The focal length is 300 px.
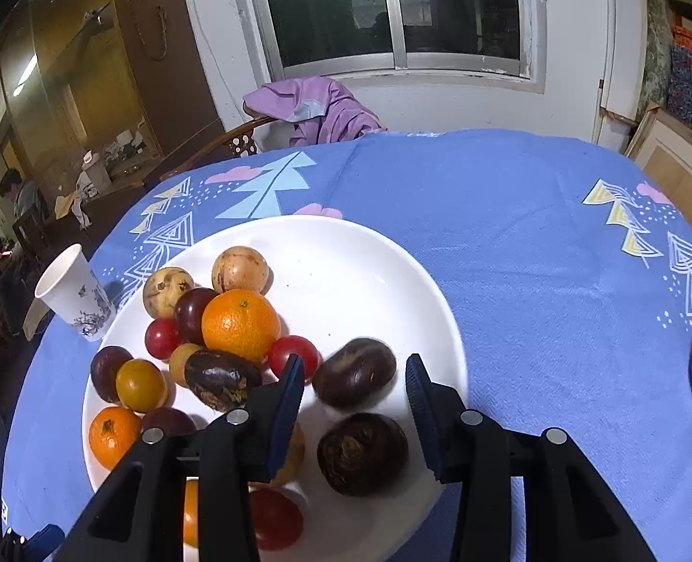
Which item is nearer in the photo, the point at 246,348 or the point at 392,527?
the point at 392,527

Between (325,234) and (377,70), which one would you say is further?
(377,70)

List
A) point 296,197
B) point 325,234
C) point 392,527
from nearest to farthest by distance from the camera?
point 392,527 < point 325,234 < point 296,197

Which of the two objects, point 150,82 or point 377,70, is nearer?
point 150,82

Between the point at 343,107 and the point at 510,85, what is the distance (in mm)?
708

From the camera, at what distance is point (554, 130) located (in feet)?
2.920

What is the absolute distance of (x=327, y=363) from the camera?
13.7 cm

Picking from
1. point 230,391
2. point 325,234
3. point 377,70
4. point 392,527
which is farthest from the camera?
point 377,70

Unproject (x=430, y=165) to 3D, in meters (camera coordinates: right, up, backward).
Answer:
(0.095, 0.132, -0.309)

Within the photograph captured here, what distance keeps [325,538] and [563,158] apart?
0.463m

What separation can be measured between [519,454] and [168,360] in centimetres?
20.8

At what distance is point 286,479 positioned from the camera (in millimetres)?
120

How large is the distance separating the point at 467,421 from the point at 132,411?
0.598 feet

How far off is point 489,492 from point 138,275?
1.172 feet

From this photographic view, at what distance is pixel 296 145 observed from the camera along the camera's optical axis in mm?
895

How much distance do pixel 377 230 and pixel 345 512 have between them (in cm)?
20.9

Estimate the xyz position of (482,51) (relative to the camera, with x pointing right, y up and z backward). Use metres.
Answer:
(0.549, 0.950, -0.837)

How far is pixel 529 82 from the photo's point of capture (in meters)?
0.817

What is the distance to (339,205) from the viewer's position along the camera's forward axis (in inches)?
10.93

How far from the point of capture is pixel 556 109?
82.5 centimetres

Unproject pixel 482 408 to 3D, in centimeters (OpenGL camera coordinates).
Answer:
(7.4, -7.0, -13.9)

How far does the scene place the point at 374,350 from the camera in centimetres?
13.6

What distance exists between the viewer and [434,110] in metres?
0.987
